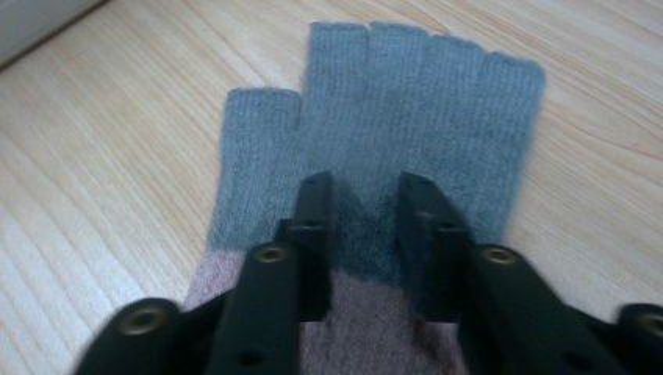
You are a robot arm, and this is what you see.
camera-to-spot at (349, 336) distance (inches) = 4.1
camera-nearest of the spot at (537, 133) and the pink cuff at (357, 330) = pink cuff at (357, 330)
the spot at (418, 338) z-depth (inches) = 4.0
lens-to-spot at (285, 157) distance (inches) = 4.2
